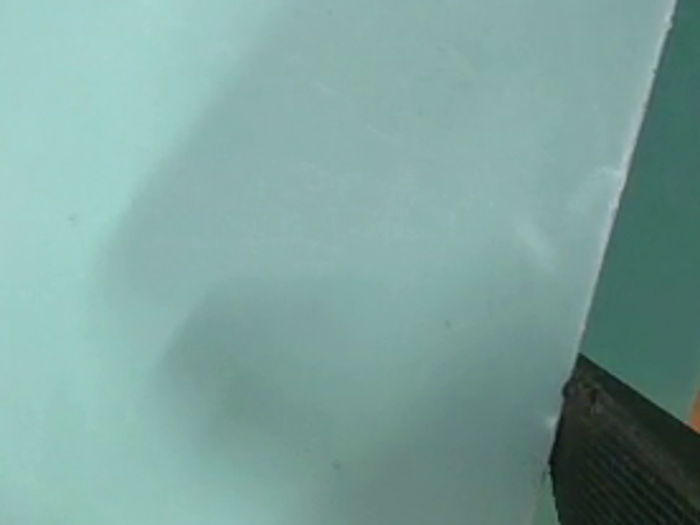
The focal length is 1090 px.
What's the distance between the surface at (211, 376) and the surface at (1, 267) (mm)?
Answer:
43
How much extra distance from the camera does the surface at (211, 376) have compared with the surface at (620, 409) (mm)?
Answer:
36
the camera and the surface at (460, 148) less than 93 mm apart? True or false?
Answer:
false
